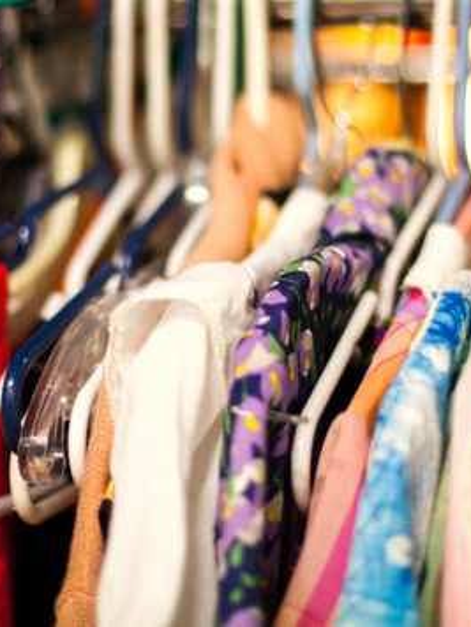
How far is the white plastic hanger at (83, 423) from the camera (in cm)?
52.5
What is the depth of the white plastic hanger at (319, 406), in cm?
49.1
